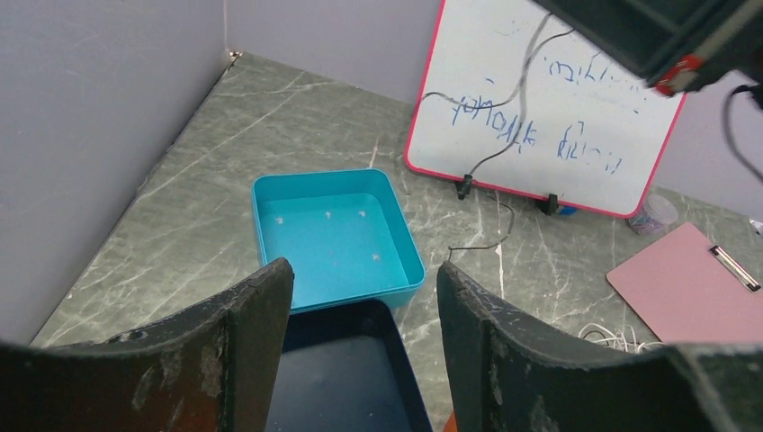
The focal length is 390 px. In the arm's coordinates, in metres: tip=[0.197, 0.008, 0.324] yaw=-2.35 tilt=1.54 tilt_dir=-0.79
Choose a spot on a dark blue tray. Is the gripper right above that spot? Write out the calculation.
Dark blue tray: at (345, 382)
Going straight down, the gripper lands at: (290, 416)
Error right in the picture ~ 0.055 m
Error up in the picture ~ 0.037 m
Picture right, in the arm's axes = (cos(yaw), sin(yaw)) = (cos(-2.35), sin(-2.35)) = (-0.703, -0.711)
Picture up, in the arm's axes = (-sin(yaw), cos(yaw)) = (0.711, -0.703)
Move = error right * picture right + error up * picture up = 0.055 * (-0.703, -0.711) + 0.037 * (0.711, -0.703) = (-0.012, -0.065) m
New position = tip + move = (0.197, 0.008) + (-0.012, -0.065) = (0.185, -0.057) m
Distance to move = sqrt((-0.012)**2 + (-0.065)**2) = 0.066 m
Lined up (within 0.02 m)? 0.066 >= 0.02, so no
